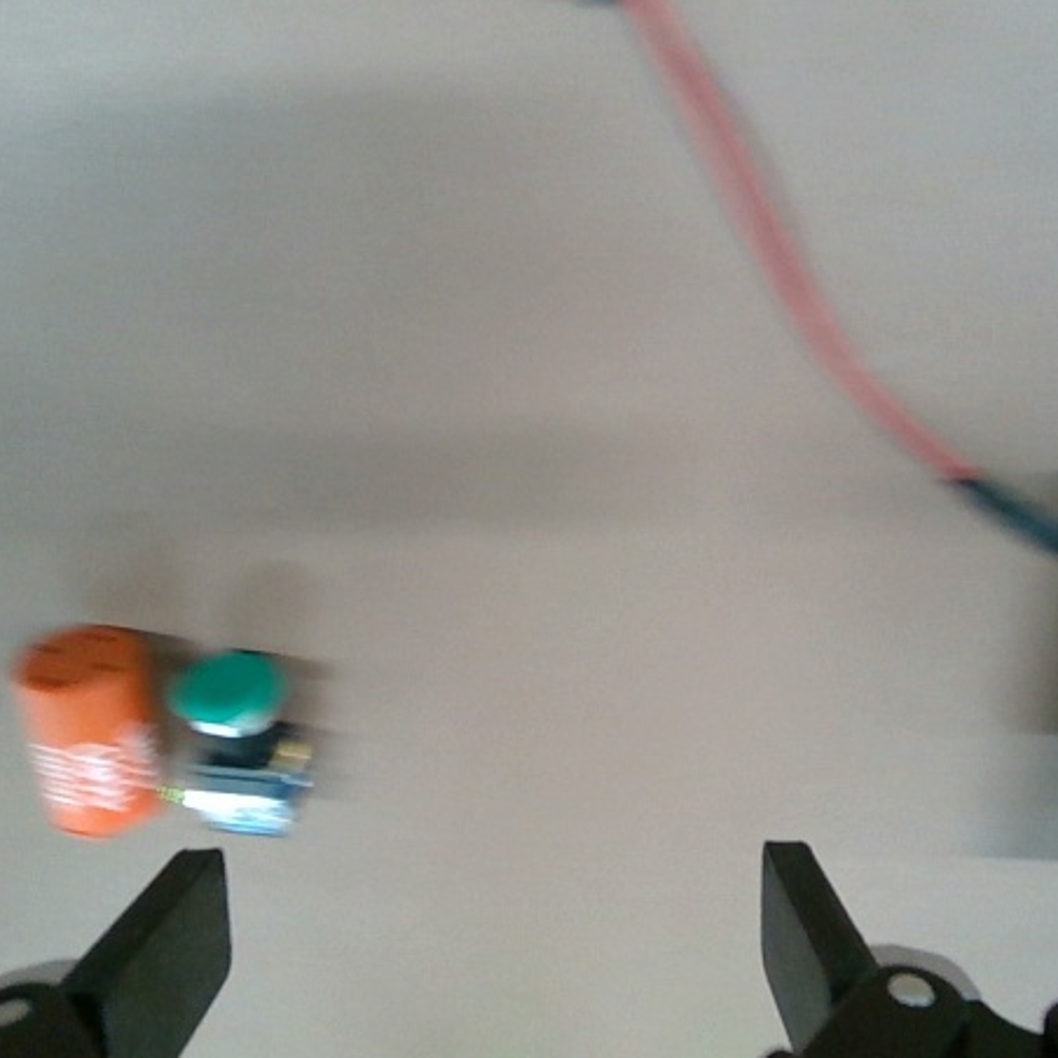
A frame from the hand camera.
The wider of the orange cylinder at <85, 686> and the green cap at <230, 694> in real life is the orange cylinder.
In the camera's frame, moving the orange cylinder at <85, 686> to where the green cap at <230, 694> is takes 5cm right, 0cm down and 1cm forward.
